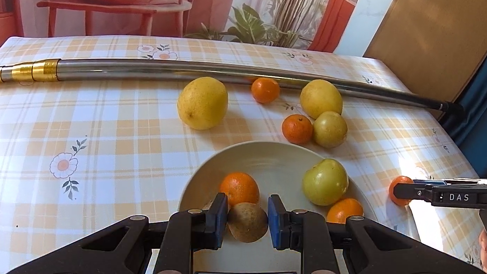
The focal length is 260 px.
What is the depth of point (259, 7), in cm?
69.5
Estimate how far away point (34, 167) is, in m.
0.197
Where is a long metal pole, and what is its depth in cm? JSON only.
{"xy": [180, 70], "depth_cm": 32.6}
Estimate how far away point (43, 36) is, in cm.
57.3
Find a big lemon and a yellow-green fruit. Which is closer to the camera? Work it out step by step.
Big lemon: at (202, 103), depth ≈ 26.1 cm
Yellow-green fruit: at (330, 128), depth ≈ 30.6 cm
Comparison: 26.1 < 30.6
Closer: big lemon
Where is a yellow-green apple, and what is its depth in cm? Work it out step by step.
Pixel: (324, 186)
Endpoints: (306, 197), (345, 169)
Size in pixels = √((345 - 306)² + (197 - 169)²) = 48 px
True size ≈ 4.7 cm
Depth = focal length · true size / size in pixels = 260 · 4.7 / 48 = 25.5 cm
